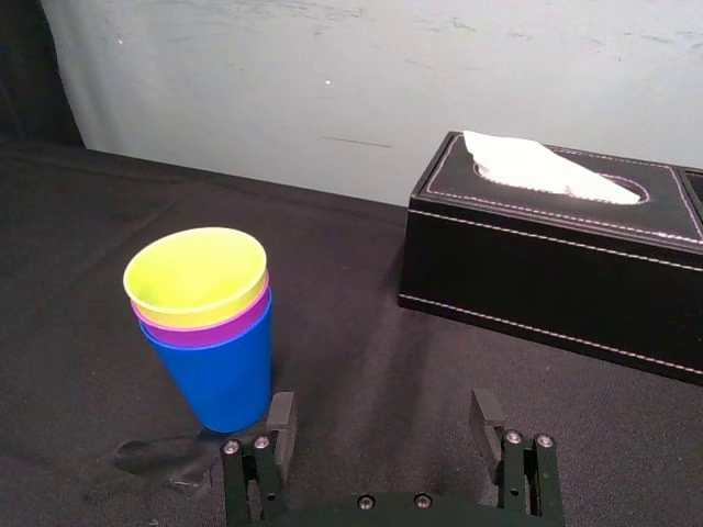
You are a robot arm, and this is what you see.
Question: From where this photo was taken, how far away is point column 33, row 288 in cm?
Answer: 34.2 cm.

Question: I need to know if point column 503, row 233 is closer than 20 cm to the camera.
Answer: No.

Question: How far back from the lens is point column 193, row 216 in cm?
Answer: 43.2 cm.

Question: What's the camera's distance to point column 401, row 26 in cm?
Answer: 58.6 cm.

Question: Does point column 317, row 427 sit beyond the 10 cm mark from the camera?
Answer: Yes.

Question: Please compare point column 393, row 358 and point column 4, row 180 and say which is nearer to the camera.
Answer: Point column 393, row 358.

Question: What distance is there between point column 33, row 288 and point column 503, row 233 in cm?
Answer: 35.8 cm.

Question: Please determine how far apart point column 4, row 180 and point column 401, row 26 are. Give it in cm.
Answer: 52.4 cm.

